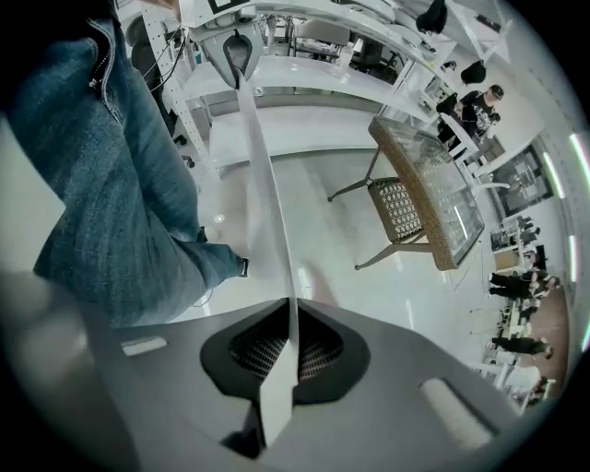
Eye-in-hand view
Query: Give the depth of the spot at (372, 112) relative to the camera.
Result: Approximately 1.313 metres
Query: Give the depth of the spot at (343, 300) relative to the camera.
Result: Approximately 0.827 metres
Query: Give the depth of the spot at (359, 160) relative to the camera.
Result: Approximately 1.165 metres
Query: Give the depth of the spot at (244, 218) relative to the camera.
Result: Approximately 0.944 metres
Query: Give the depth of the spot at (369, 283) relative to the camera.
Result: Approximately 0.870 metres
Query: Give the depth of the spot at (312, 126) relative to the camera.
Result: Approximately 1.074 metres
